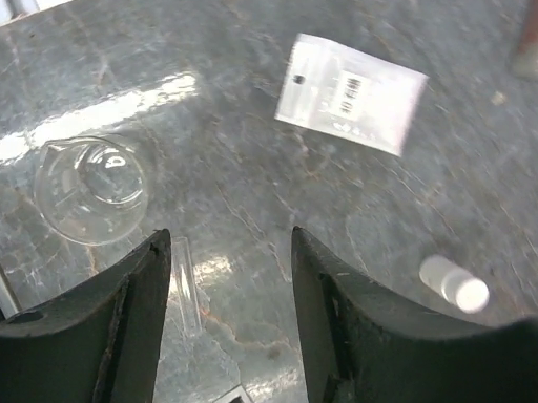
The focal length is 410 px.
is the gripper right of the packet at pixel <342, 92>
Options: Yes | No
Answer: No
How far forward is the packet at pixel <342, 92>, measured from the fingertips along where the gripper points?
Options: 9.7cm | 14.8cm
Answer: 14.8cm
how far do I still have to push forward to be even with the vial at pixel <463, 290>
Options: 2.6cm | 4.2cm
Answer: 4.2cm
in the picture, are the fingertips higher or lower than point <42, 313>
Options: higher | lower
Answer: higher
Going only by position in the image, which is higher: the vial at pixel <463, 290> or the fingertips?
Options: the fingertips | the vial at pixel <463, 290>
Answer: the fingertips
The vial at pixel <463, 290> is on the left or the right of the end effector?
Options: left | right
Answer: right
